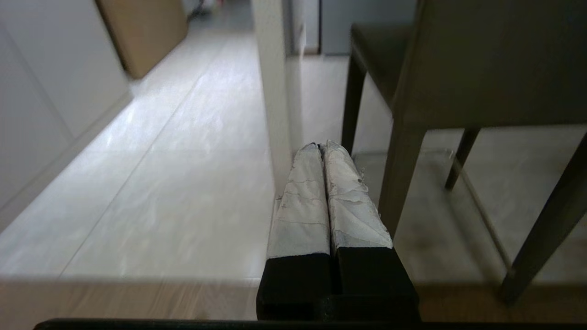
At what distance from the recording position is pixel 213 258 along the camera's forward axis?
3.023 feet

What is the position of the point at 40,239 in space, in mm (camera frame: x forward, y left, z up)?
(1002, 874, -239)

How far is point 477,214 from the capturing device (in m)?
1.02

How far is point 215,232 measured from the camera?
1001mm

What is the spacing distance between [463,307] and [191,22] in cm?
336.0

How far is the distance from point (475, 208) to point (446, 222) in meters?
0.13

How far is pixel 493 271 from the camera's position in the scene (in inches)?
33.68

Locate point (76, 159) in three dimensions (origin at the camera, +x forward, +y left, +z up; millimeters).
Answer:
(1337, 996, 45)

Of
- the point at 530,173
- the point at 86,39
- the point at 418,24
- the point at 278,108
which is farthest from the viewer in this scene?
the point at 86,39

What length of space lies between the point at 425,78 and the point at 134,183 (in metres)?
1.17

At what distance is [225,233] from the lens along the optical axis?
993mm

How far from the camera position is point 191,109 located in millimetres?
1679

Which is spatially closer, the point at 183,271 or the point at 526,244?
the point at 526,244

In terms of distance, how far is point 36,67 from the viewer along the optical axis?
1172mm

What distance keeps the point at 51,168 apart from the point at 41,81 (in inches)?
14.13

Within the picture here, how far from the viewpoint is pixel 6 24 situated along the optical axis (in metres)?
1.07

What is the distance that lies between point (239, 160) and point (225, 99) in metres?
0.62

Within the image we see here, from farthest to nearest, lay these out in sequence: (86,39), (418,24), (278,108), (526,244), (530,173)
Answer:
(86,39)
(530,173)
(526,244)
(278,108)
(418,24)

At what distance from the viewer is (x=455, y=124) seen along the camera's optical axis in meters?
0.43

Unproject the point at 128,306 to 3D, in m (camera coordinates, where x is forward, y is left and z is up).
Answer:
(0.814, 0.464, -0.380)

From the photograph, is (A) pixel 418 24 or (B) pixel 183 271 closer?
(A) pixel 418 24

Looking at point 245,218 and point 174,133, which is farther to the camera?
point 174,133

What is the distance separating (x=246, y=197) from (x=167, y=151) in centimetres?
51.8
